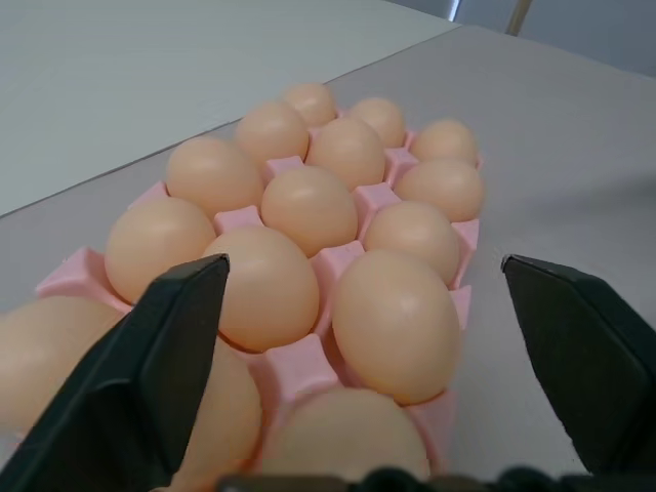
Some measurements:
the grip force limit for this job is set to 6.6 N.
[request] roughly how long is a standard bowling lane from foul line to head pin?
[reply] about 18.3 metres (60 feet)
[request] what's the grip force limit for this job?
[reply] the grip force limit is 6.6 N.
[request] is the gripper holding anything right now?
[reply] no, its jaws are open and it doesn't seem to be holding anything.
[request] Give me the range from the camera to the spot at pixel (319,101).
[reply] 23.5 cm
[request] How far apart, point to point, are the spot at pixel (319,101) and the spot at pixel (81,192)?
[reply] 13.9 cm
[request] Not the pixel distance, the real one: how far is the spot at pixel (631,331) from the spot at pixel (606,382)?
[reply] 0.9 cm
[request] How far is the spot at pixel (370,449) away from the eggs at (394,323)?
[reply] 3.3 cm
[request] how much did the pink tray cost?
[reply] i can't tell the price of the tray from a photo.
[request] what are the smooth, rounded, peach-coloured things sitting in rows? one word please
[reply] eggs
